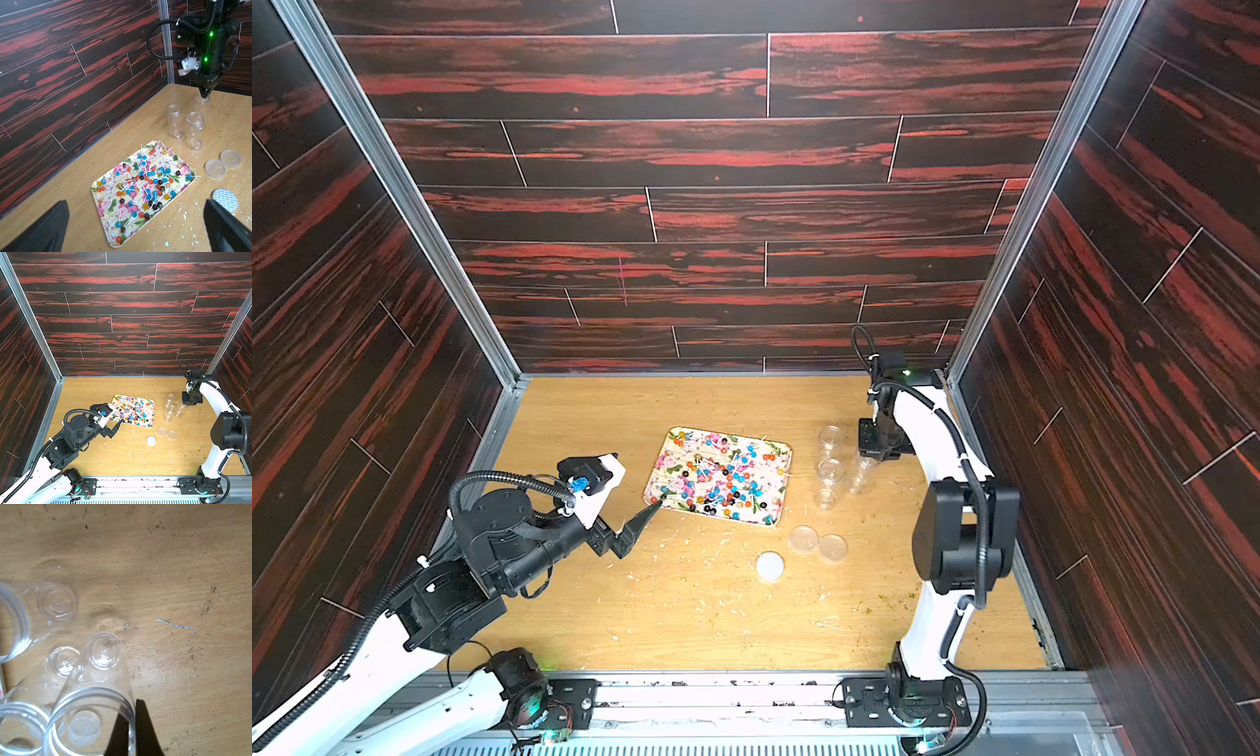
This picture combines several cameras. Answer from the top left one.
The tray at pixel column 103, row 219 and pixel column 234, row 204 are 34.1 cm apart.
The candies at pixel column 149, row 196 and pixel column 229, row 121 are 40.5 cm apart.
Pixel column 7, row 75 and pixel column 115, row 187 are 45.5 cm apart.
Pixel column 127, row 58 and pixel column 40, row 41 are 35.3 cm apart.
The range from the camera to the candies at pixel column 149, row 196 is 40.8 cm.
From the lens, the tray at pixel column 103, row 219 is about 40.4 cm away.
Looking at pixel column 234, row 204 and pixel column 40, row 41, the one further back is pixel column 40, row 41.
